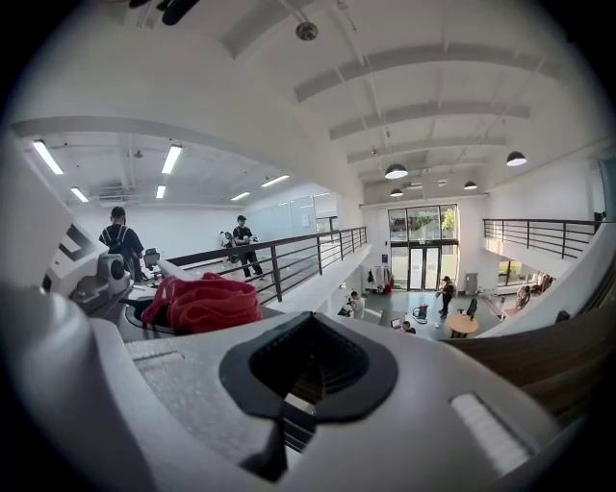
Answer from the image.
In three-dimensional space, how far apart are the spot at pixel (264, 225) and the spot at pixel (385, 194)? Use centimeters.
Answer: Straight line: 583.5 centimeters.
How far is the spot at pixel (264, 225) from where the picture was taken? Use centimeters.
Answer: Depth: 618.6 centimeters.
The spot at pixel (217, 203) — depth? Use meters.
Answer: 5.608 meters, roughly.
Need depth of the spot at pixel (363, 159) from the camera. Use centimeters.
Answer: It's roughly 430.3 centimeters from the lens.
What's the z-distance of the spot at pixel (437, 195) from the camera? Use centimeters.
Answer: Roughly 435.2 centimeters from the viewpoint.
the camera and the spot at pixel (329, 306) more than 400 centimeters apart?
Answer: No
